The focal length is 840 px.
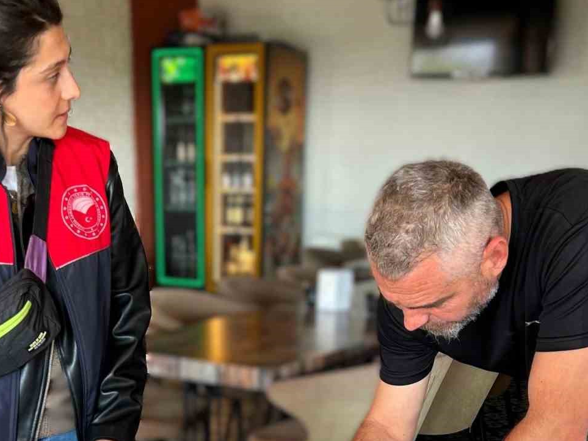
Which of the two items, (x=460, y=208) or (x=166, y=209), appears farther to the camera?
(x=166, y=209)

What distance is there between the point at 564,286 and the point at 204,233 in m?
6.95

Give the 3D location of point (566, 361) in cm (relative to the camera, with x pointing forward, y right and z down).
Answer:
(135, 43, 22)

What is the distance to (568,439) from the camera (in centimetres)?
136

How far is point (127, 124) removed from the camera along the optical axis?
8.11 m

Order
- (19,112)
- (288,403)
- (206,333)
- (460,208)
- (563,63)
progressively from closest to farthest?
1. (460,208)
2. (19,112)
3. (288,403)
4. (206,333)
5. (563,63)

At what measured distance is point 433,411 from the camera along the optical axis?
1.85 meters

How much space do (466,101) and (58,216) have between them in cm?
648

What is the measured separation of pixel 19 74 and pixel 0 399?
2.06 ft

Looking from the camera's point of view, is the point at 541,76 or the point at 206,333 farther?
the point at 541,76

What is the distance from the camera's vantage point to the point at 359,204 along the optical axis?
27.3ft

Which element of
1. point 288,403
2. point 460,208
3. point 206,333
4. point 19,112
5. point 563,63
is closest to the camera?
point 460,208

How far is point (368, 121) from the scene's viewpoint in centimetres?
817

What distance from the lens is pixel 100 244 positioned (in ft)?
5.65

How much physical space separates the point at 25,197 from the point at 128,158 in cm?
656

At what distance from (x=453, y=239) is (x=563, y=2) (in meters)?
6.56

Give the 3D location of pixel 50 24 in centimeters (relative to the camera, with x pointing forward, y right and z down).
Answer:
(161, -47, -38)

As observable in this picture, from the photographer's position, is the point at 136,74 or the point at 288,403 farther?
the point at 136,74

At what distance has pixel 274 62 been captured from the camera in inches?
312

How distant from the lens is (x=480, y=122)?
770 cm

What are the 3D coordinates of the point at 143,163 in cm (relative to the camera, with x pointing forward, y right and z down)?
(831, -149, -56)

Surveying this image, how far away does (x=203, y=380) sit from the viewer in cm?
315

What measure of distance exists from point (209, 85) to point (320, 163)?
1355 mm
